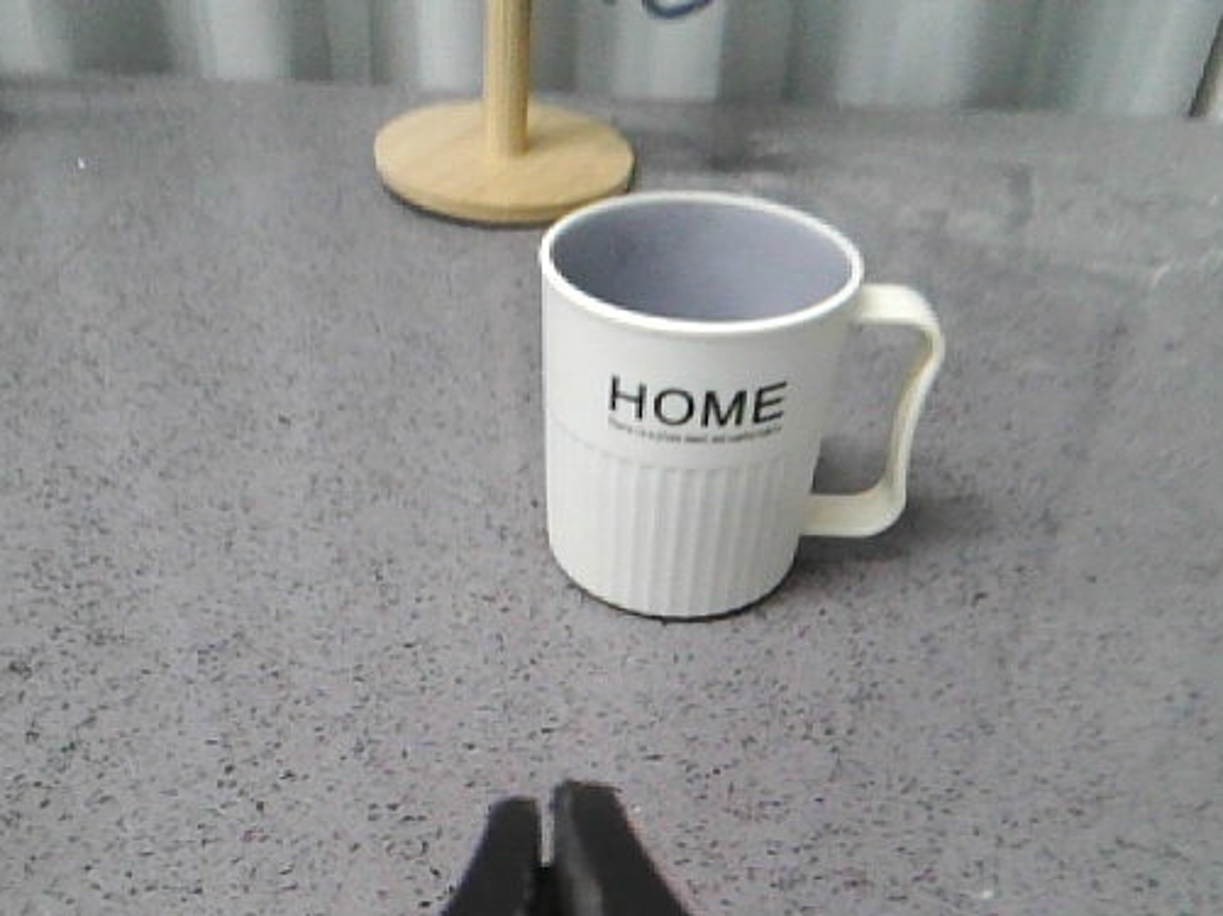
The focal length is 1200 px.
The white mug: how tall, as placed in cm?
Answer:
about 9.4 centimeters
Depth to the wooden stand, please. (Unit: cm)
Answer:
about 57.9 centimeters
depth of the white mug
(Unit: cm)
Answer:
about 28.3 centimeters
